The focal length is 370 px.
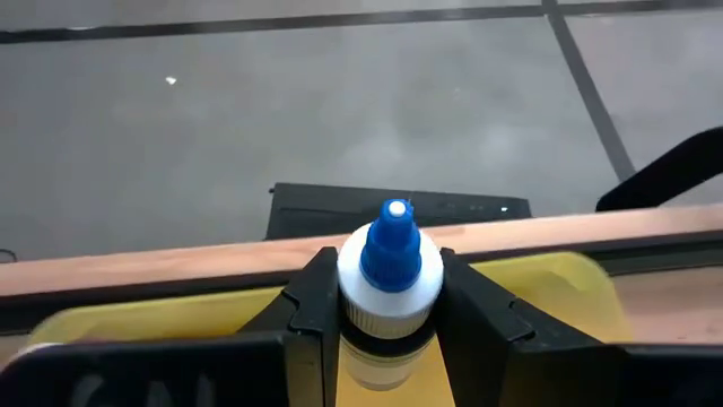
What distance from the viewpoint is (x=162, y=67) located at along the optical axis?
4.374 feet

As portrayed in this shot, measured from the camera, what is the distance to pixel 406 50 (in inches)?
54.46

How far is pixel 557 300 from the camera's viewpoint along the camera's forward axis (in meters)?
0.196

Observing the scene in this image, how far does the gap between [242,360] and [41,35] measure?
6.438 ft

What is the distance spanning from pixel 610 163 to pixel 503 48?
583 millimetres

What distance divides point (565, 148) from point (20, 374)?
1.382m

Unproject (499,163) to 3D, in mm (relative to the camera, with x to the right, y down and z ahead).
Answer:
(439, -142, 1183)

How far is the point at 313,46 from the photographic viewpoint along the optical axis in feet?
4.537

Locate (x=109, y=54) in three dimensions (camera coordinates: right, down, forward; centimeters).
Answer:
(-95.6, -57.0, 135.3)

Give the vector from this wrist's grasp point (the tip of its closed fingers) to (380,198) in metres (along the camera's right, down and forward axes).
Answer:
(0.017, -0.034, 0.524)

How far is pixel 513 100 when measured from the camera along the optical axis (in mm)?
1295

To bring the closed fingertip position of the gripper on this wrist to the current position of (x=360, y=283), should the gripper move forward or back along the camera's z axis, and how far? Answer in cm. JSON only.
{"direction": "back", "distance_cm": 2.6}

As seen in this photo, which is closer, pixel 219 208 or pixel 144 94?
pixel 219 208

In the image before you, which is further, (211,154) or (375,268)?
(211,154)

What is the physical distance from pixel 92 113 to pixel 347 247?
4.988 ft

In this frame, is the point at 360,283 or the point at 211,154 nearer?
the point at 360,283

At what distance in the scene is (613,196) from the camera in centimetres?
33.3

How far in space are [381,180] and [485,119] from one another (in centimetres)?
43.6

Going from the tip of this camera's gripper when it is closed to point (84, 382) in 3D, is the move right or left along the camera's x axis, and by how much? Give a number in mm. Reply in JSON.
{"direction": "left", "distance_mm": 37}

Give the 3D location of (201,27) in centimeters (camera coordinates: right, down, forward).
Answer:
(-64.2, -70.7, 142.9)

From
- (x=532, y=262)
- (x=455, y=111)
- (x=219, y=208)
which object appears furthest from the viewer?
(x=455, y=111)

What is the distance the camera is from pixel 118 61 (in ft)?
4.400

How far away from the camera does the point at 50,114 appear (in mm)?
1238

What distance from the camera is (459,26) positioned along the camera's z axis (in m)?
1.444

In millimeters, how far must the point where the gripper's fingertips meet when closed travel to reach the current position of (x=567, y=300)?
131

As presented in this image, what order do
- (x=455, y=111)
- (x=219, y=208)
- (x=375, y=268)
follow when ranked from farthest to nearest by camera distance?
(x=455, y=111) > (x=219, y=208) > (x=375, y=268)
